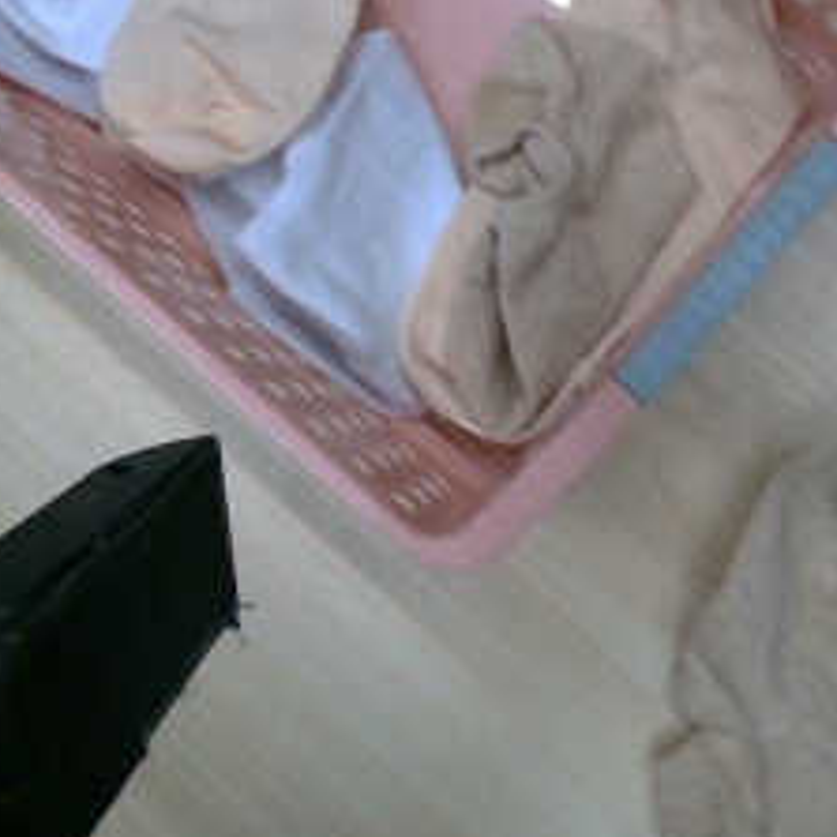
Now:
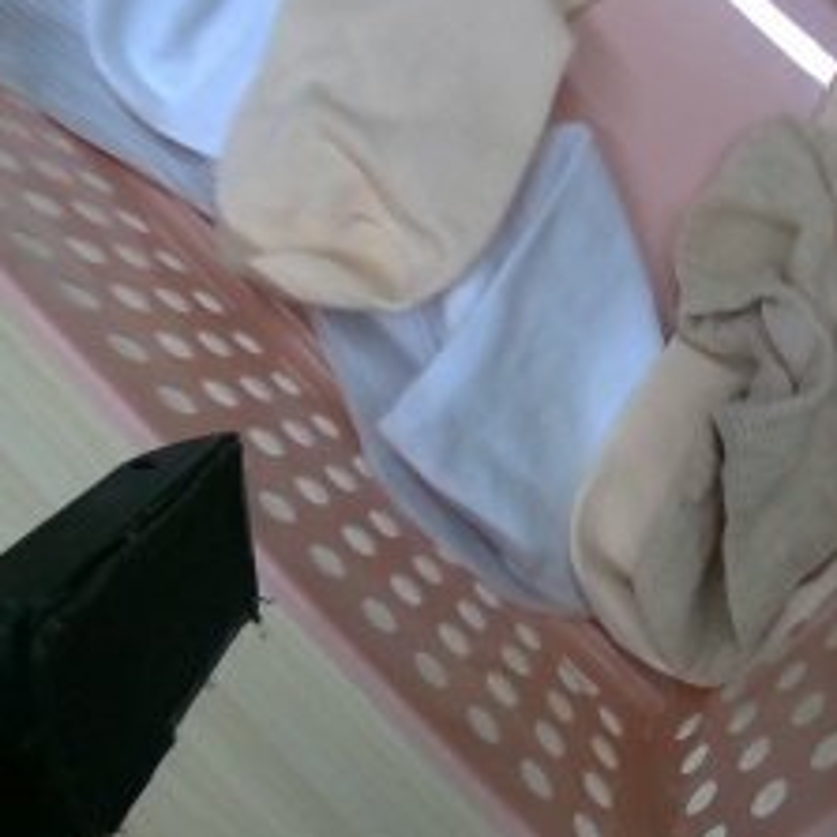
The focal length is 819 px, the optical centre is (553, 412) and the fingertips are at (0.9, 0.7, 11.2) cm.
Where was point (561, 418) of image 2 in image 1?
[386, 249]
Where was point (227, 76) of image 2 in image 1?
[107, 11]
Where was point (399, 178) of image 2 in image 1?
[244, 66]
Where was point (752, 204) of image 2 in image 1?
[517, 78]
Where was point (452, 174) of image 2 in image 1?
[284, 61]
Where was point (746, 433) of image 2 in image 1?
[511, 218]
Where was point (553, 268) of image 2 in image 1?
[369, 129]
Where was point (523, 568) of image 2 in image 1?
[360, 362]
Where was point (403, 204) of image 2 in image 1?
[248, 85]
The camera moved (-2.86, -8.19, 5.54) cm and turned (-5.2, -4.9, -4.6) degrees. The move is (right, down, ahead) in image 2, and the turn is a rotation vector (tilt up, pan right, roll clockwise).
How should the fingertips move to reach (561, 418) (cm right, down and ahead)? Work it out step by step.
Same point in image 1: (386, 249)
Lens distortion: small
With the camera's turn undone = (386, 249) rotated by (5.2, 4.9, 4.6) degrees = (472, 162)
Parallax in y = 162 - 418 = -256 px
Pixels from centre = 162 - 412 = -250 px
Depth = (focal length * move down - pixels from centre * move ahead) / parallax = (819 * (-8.19) - (-250) * 5.54) / (-256) = (-6707.61 - (-1385)) / (-256) = -5322.61 / (-256) = 20.8 cm
Right of the camera = (x - centre x) * depth / focal length = (561 - 553) * 20.8 / 819 = 0.2 cm
Down from the camera = (y - centre y) * depth / focal length = (418 - 412) * 20.8 / 819 = 0.2 cm
From the fingertips = (right, down, depth) - fingertips = (0.2, 0.2, 20.8) - (0.9, 0.7, 11.2) = (-0.7, -0.5, 9.6) cm
Would closing now pinch that exact spot? no
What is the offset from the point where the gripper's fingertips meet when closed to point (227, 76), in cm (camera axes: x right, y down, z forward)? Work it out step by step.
Same point in image 1: (107, 11)
Lens distortion: small
With the camera's turn undone = (107, 11) rotated by (5.2, 4.9, 4.6) degrees = (210, -99)
Parallax in y = -99 - 76 = -175 px
Pixels from centre = -99 - 412 = -511 px
Depth = (focal length * move down - pixels from centre * move ahead) / parallax = (819 * (-8.19) - (-511) * 5.54) / (-175) = (-6707.61 - (-2830.94)) / (-175) = -3876.67 / (-175) = 22.2 cm
Right of the camera = (x - centre x) * depth / focal length = (227 - 553) * 22.2 / 819 = -8.8 cm
Down from the camera = (y - centre y) * depth / focal length = (76 - 412) * 22.2 / 819 = -9.1 cm
From the fingertips = (right, down, depth) - fingertips = (-8.8, -9.1, 22.2) - (0.9, 0.7, 11.2) = (-9.7, -9.8, 11.0) cm
Would closing now pinch that exact spot? no
